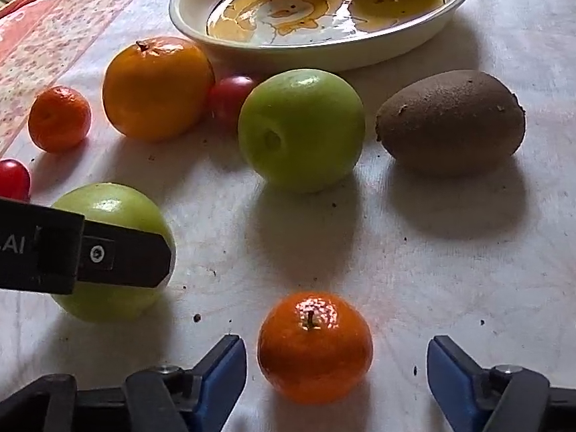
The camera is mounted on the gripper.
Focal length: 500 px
Tell me if the dimpled mandarin would slide into a 20 mm opening without touching the sides. (yes/no)
no
What's the distance to the dimpled mandarin from the camera position, in millimeters? A rough figure will do.
128
